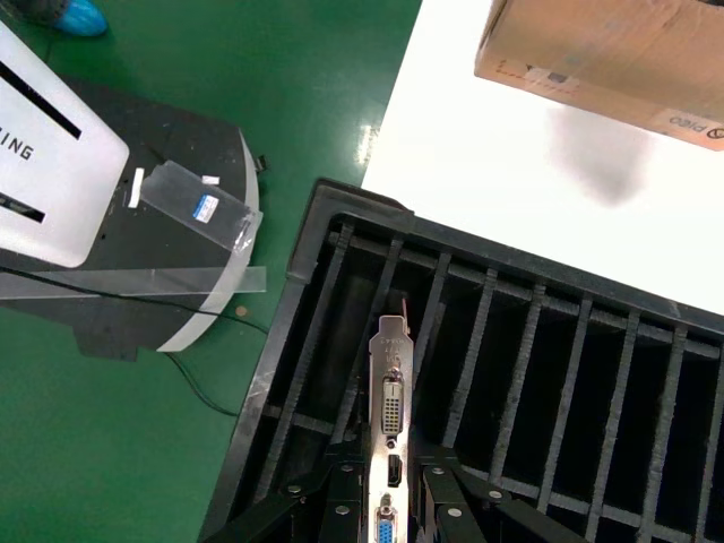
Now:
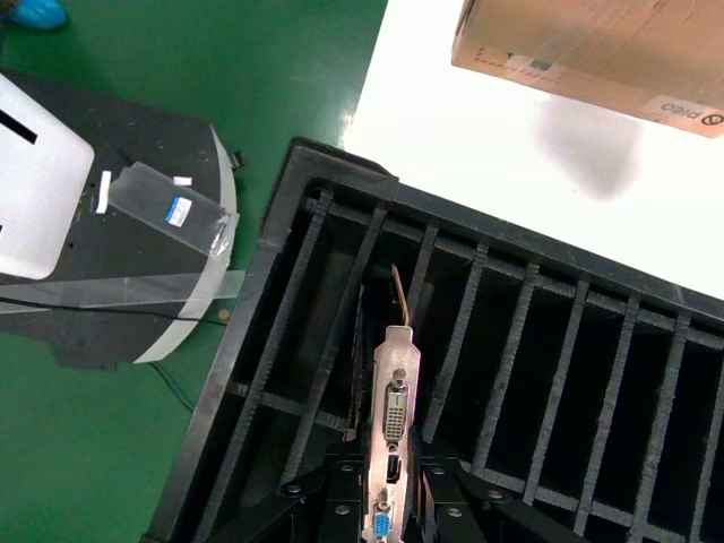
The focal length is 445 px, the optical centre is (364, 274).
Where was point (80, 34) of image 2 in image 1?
[119, 41]
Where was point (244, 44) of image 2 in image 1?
[272, 55]
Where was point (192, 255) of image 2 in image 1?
[217, 250]
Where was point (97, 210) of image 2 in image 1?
[129, 205]
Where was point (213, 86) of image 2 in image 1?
[240, 93]
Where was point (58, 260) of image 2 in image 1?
[90, 250]
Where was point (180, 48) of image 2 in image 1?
[211, 56]
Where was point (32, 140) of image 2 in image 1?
[76, 136]
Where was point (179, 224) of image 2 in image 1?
[205, 220]
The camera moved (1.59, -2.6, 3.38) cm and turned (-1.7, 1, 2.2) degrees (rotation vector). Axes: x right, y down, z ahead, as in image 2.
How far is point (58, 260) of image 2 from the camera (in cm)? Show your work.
Same point in image 1: (90, 250)
Lens distortion: small
Without the rotation = (90, 250) rotated by (1.7, -1, -2.2) degrees = (78, 247)
Parallax in x = 78 - 58 = 20 px
Pixels from centre = 78 - 364 = -286 px
Depth = (focal length · move right - pixels from centre · move ahead) / parallax = (445 · 1.59 - (-286) · 3.38) / 20 = (707.55 - (-966.68)) / 20 = 1674.23 / 20 = 83.7 cm
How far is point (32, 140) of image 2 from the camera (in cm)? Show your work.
Same point in image 1: (76, 136)
Lens distortion: small
Without the rotation = (76, 136) rotated by (1.7, -1, -2.2) degrees = (57, 131)
Parallax in x = 57 - 32 = 25 px
Pixels from centre = 57 - 364 = -307 px
Depth = (focal length · move right - pixels from centre · move ahead) / parallax = (445 · 1.59 - (-307) · 3.38) / 25 = (707.55 - (-1037.66)) / 25 = 1745.21 / 25 = 69.8 cm
